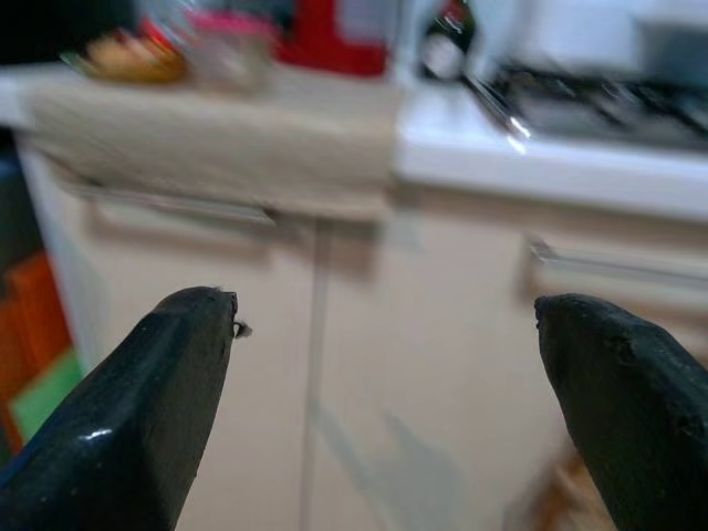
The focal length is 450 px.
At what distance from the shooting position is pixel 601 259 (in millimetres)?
382

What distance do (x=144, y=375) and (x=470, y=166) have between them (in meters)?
0.337

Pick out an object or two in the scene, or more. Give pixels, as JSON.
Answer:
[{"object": "cabinet doors", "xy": [288, 365]}]

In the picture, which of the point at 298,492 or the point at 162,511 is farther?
the point at 298,492

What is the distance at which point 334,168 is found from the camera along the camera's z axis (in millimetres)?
370

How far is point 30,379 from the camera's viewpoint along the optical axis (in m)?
0.523

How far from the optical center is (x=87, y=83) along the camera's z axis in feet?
1.356

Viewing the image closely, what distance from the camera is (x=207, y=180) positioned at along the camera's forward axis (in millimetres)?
396

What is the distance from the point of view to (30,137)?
42.3cm

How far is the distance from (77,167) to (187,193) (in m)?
0.113

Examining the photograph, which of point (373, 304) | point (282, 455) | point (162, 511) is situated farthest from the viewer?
point (282, 455)

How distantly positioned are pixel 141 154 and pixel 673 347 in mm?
421

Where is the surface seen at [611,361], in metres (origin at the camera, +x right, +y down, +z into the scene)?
(0.043, 0.016, 0.073)

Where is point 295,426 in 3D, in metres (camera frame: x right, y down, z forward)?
(-0.072, 0.207, 0.561)

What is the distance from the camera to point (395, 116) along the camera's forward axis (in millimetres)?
387

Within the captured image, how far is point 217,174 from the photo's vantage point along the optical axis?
0.392 metres

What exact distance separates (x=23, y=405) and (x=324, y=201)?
0.443m
